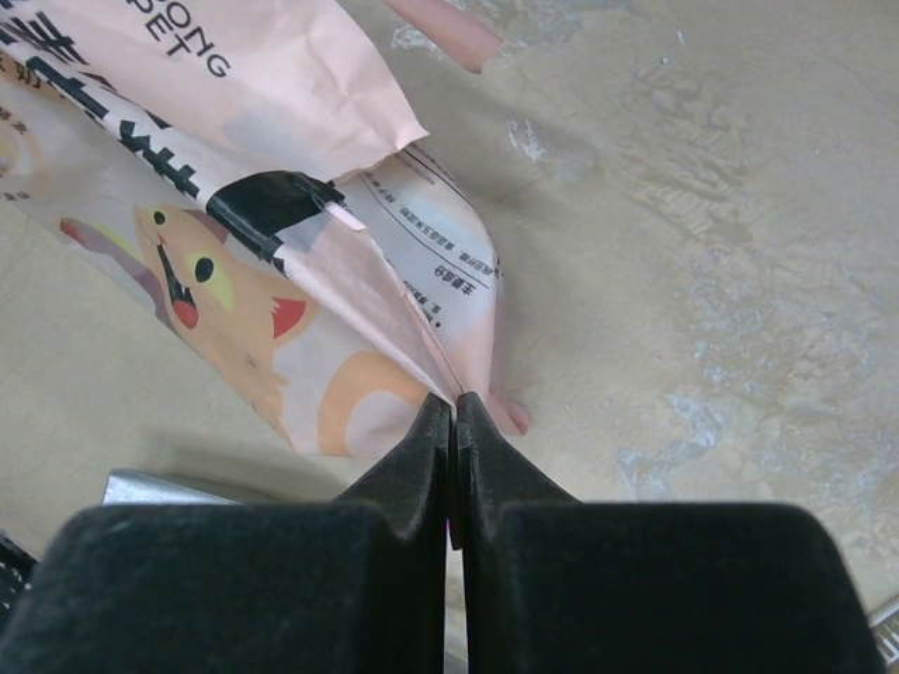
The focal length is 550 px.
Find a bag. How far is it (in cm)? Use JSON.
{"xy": [304, 245], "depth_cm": 13.6}
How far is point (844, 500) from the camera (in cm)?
25.7
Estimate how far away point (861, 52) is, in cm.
24.4
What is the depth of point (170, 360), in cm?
30.9
